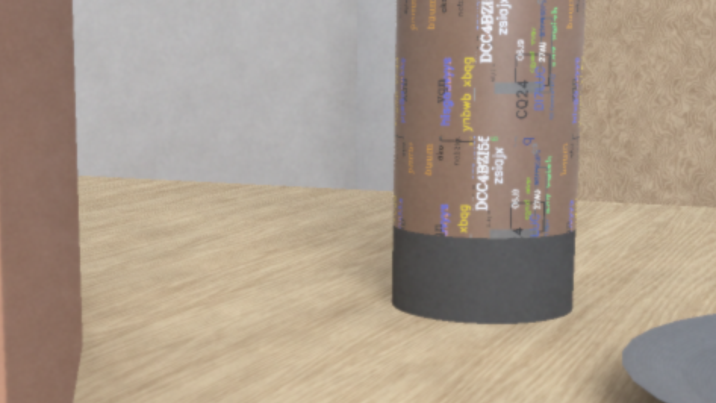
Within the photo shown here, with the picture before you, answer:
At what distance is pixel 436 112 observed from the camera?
21.85 inches

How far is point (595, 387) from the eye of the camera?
17.96 inches

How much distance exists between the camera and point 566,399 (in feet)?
1.442

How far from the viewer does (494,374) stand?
1.544 ft

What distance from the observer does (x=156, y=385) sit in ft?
1.464
